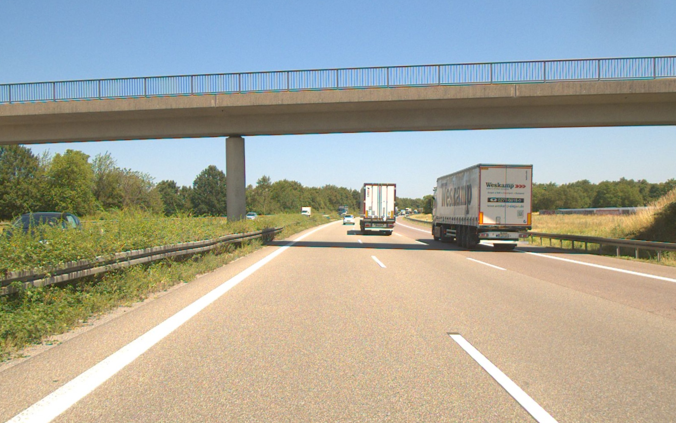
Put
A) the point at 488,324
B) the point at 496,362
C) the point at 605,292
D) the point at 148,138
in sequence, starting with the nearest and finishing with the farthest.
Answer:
the point at 496,362 < the point at 488,324 < the point at 605,292 < the point at 148,138

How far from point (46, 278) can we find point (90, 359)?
12.5 feet

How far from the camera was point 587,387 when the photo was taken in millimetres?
6263

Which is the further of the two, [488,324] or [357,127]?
[357,127]

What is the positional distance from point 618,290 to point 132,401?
1219 centimetres

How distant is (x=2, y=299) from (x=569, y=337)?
7.89 m

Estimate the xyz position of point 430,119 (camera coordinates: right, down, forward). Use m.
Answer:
(4.57, -4.31, 33.79)

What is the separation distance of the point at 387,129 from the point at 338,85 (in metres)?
3.96

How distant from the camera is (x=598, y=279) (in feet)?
57.7

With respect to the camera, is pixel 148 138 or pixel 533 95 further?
pixel 148 138

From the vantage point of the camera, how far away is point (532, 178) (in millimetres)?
31558

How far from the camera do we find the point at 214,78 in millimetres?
33297

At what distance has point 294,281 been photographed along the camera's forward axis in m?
15.7

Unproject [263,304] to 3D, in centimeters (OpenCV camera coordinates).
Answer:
(-127, 152, 1170)

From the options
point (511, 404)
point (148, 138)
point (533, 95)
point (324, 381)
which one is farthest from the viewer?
point (148, 138)

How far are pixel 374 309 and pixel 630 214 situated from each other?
33754mm

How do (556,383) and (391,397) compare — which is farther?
(556,383)

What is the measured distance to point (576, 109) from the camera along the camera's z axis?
1293 inches

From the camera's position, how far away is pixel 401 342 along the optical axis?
27.5 feet

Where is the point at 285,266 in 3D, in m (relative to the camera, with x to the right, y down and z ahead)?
(-1.57, 1.54, 20.25)

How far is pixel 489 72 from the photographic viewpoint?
31.4m

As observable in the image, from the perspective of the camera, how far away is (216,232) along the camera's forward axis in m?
22.3

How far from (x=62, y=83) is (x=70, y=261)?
83.8 feet
